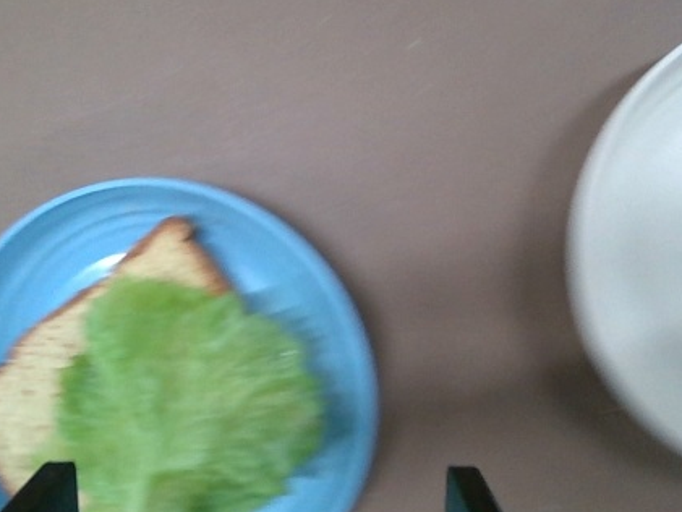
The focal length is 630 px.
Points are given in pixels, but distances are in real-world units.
Euclidean distance the spot at (x=70, y=135) to the spot at (x=514, y=423)	9.7 in
distance camera to the spot at (x=491, y=310)	11.1 in
the spot at (x=405, y=204) range from camera	11.1 in
measured depth of the spot at (x=70, y=135)	11.6 in
lens-to-spot at (x=601, y=375) distance	11.0 in
the spot at (x=514, y=423) z distance from camera	11.2 in
the spot at (x=373, y=511) camera depth	11.6 in
